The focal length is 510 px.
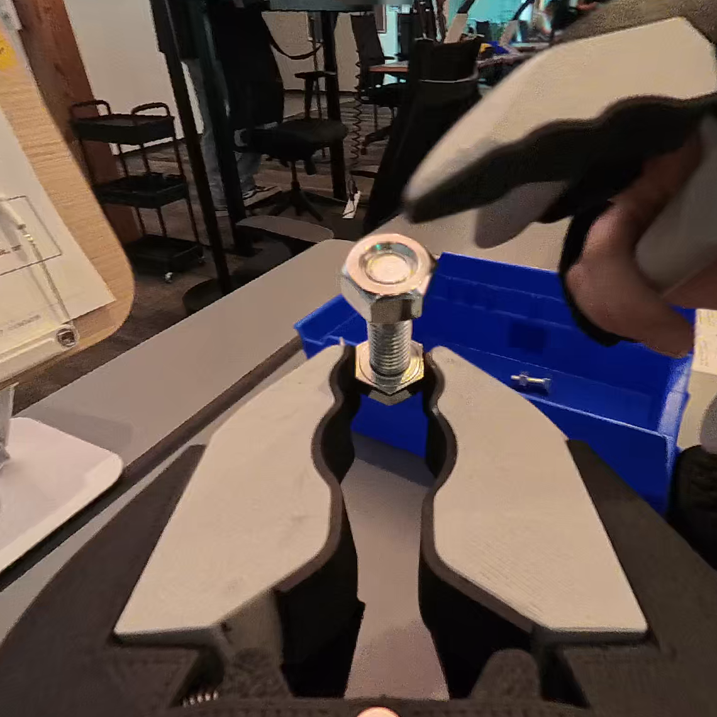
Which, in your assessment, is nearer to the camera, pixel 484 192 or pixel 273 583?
pixel 273 583

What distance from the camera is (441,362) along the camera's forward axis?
11.7 centimetres

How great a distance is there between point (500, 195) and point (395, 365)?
0.150 ft

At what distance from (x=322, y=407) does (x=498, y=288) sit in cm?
45.2

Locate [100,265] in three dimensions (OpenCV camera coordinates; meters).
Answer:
(-0.182, -0.065, 0.379)

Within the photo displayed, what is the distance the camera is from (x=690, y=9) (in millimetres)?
133

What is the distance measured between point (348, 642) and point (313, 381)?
245 millimetres

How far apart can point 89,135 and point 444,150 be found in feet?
8.734

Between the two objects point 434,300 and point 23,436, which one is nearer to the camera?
point 23,436

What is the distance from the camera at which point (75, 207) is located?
371mm

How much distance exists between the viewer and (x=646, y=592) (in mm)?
64

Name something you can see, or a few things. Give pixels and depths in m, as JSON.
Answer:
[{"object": "table", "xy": [182, 372], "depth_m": 0.560}, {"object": "wooden stand", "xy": [94, 240], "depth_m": 0.379}, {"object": "nut", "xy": [389, 370], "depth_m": 0.116}, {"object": "blue bin", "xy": [495, 319], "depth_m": 0.536}, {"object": "steel bolt", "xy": [388, 307], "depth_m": 0.096}, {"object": "small bolt", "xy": [531, 380], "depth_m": 0.485}]

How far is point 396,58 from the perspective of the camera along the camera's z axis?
491.3 centimetres

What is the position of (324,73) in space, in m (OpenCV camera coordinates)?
(-0.180, -1.622, 3.023)

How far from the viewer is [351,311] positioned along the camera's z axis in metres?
0.479

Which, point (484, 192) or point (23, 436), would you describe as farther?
point (23, 436)

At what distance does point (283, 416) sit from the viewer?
0.102 m

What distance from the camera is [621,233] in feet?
0.567
